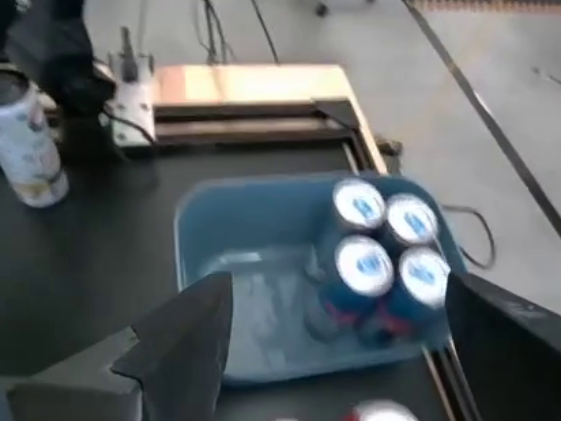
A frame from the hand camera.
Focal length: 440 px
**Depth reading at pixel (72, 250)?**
19.6 inches.

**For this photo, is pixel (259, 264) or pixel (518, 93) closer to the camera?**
Pixel (259, 264).

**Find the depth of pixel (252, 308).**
19.3 inches.

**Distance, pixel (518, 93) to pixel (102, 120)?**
96.7 inches.

